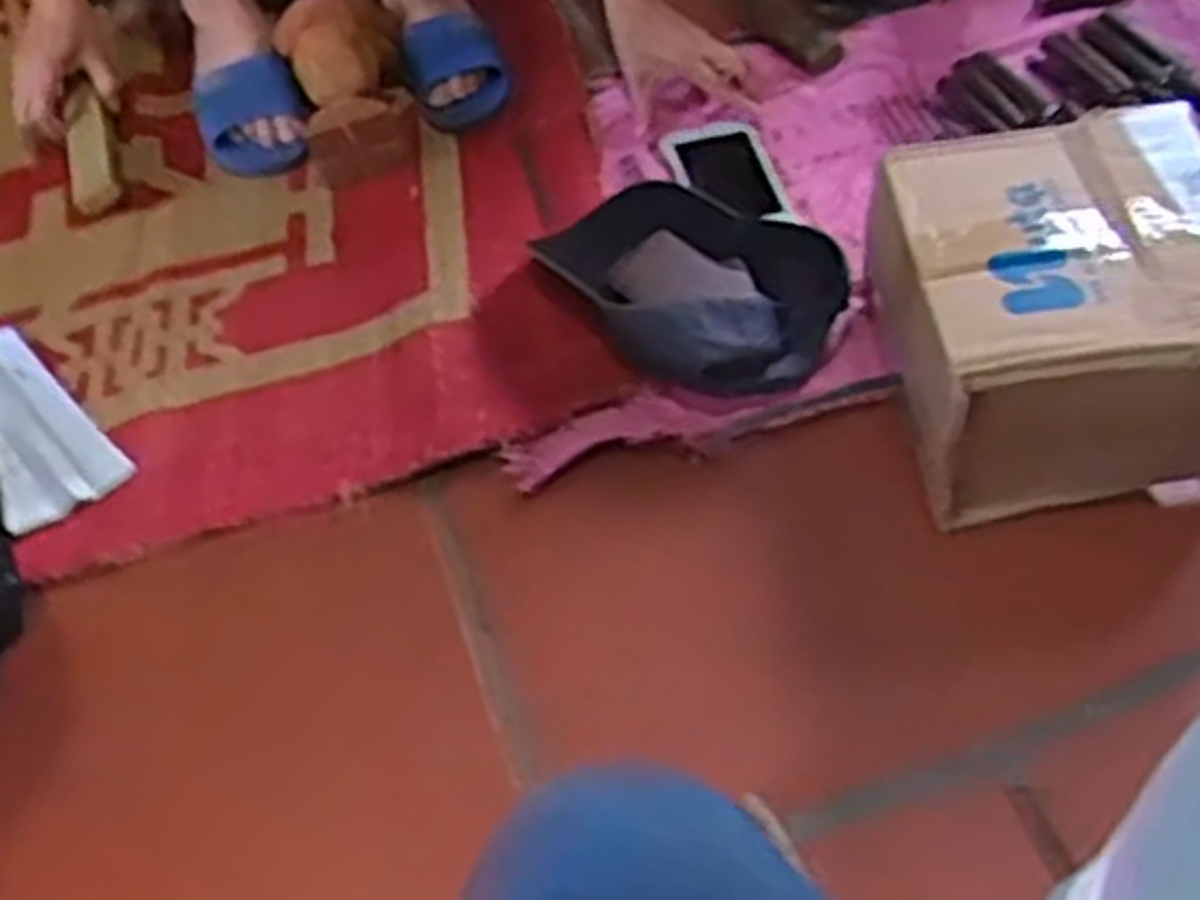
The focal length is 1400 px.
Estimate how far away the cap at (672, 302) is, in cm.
107.7
